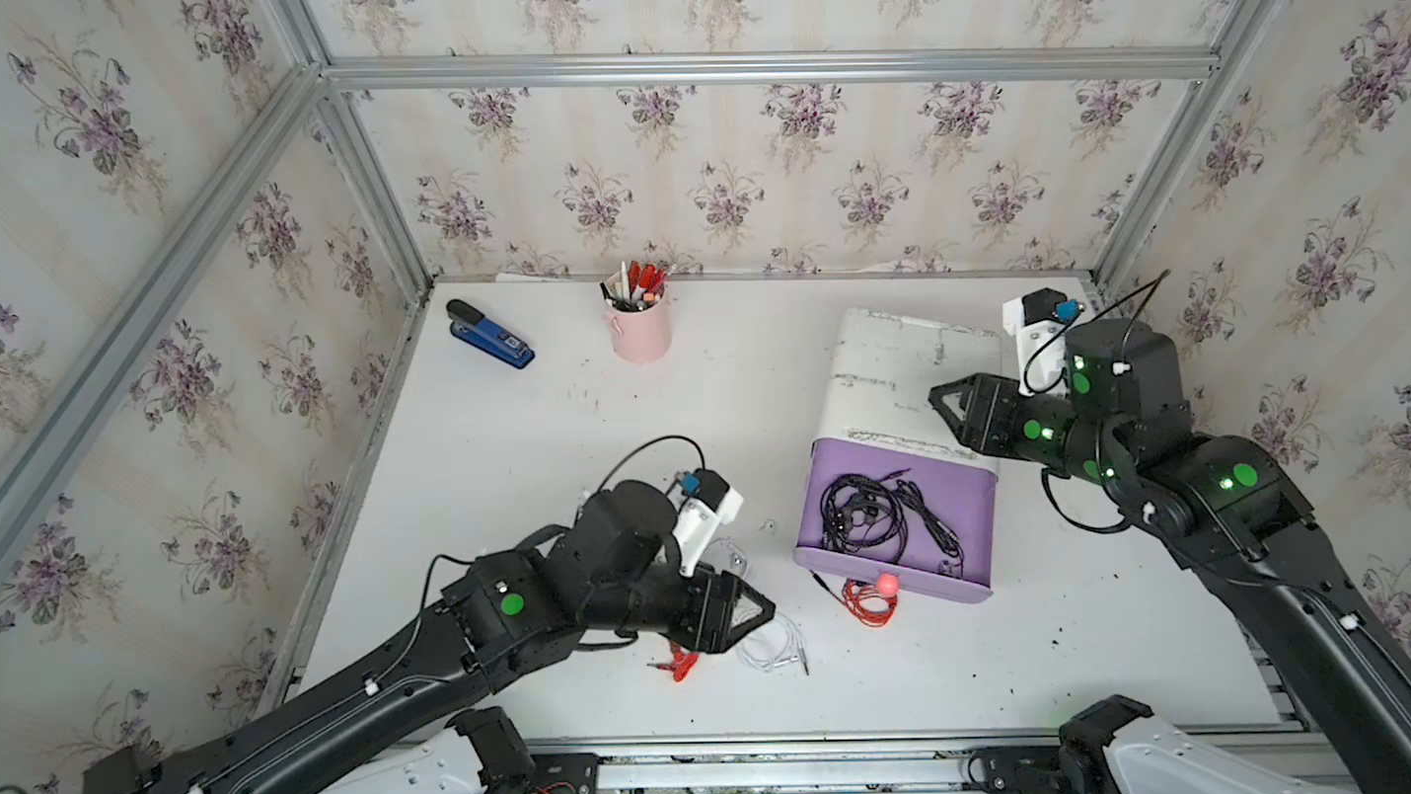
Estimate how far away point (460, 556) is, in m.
0.541
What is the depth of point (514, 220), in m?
1.179
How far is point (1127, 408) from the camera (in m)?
0.495
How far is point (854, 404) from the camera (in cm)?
80.0
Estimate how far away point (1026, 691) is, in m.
0.817
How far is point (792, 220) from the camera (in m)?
1.188
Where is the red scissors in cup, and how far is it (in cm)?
(647, 277), 106.2 cm
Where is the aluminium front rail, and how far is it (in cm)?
(655, 787), 76.3 cm
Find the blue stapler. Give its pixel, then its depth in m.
(470, 326), 1.118 m
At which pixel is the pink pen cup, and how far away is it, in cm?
(637, 338), 112.3 cm
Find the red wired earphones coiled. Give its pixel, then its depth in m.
(874, 603), 0.880 m
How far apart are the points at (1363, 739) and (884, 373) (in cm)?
49.0
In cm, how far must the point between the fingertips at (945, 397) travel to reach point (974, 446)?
10.9
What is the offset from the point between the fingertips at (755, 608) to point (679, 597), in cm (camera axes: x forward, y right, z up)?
-8.1, -6.6, 3.9
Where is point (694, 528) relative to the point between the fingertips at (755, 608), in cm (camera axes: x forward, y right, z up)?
-4.3, -5.6, 8.7
